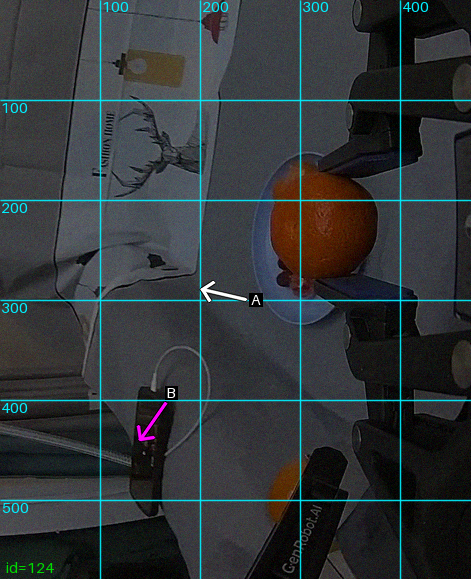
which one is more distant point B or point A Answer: Point A
